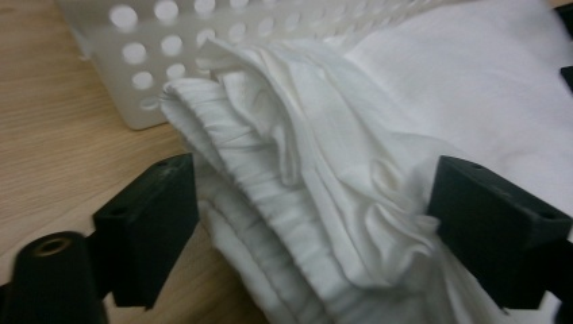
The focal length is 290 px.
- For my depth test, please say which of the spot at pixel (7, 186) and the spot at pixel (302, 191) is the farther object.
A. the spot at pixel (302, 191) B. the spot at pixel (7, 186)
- B
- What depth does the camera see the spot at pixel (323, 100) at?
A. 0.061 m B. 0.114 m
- B
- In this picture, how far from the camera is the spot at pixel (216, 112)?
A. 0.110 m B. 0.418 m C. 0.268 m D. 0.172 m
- A
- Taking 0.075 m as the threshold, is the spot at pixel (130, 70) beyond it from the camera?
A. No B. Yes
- B
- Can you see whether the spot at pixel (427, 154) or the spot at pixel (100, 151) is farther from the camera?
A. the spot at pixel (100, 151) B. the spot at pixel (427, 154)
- A
